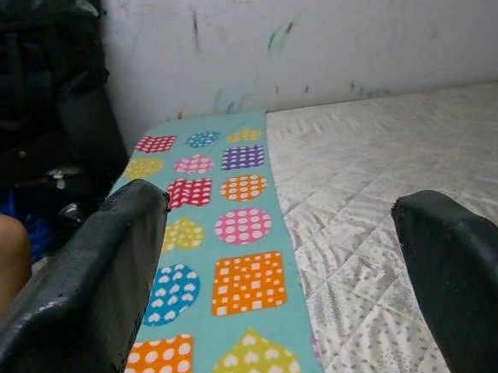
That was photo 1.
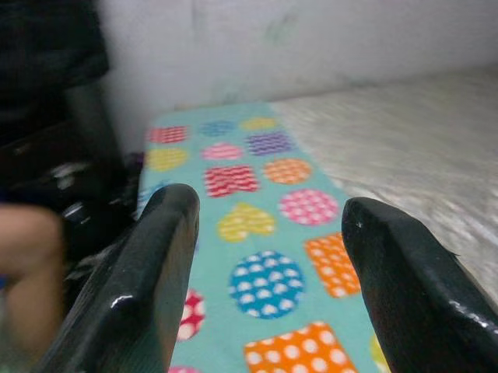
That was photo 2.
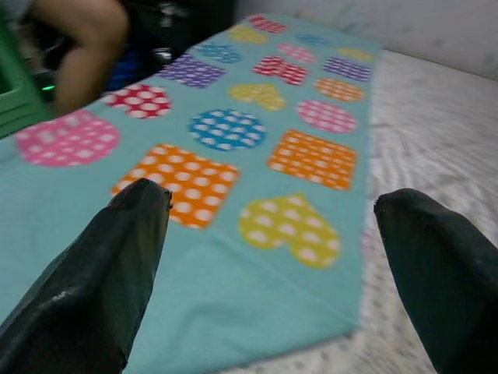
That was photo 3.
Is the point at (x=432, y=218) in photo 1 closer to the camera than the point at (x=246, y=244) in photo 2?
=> Yes
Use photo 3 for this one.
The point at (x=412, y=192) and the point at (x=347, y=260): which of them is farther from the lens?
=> The point at (x=347, y=260)
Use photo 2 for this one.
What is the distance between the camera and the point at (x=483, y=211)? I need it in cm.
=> 66 centimetres
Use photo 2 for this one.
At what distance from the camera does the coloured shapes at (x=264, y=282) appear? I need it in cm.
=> 55 centimetres
